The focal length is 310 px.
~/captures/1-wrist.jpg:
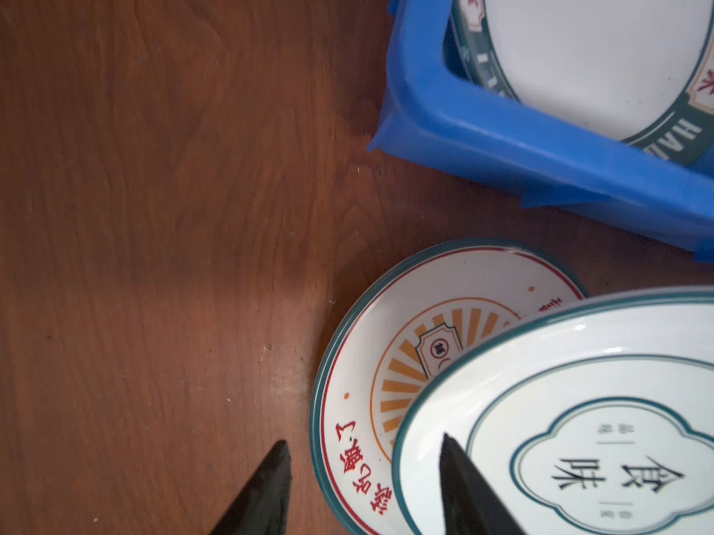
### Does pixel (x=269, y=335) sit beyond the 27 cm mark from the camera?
No

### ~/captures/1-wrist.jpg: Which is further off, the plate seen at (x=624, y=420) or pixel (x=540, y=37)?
pixel (x=540, y=37)

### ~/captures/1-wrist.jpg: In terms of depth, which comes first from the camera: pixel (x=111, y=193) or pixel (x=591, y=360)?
pixel (x=591, y=360)

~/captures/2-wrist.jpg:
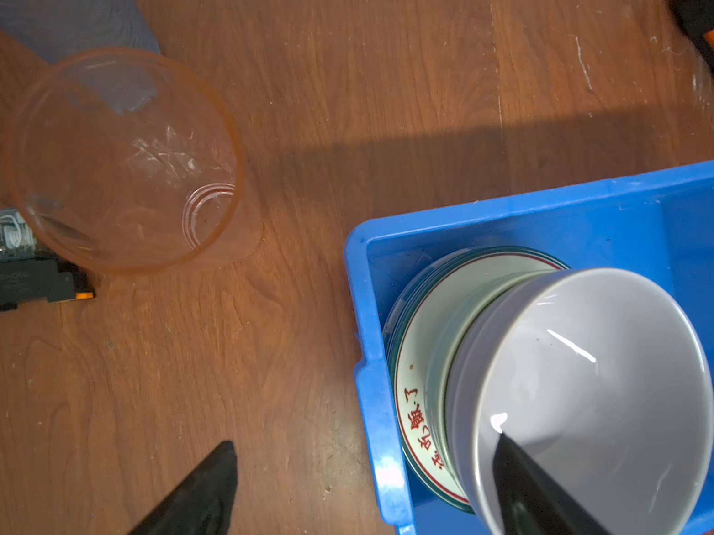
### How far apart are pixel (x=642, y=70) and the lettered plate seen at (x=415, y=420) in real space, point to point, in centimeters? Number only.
41.6

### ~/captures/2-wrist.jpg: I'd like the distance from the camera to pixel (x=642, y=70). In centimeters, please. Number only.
32.9

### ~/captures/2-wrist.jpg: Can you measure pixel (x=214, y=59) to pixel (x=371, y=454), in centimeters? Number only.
30.7

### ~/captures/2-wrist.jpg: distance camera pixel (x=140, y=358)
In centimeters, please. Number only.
25.0

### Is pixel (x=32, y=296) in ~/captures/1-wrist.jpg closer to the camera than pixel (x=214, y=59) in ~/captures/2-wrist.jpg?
Yes

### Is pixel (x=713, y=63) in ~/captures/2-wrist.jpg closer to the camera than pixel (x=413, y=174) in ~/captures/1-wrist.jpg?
No

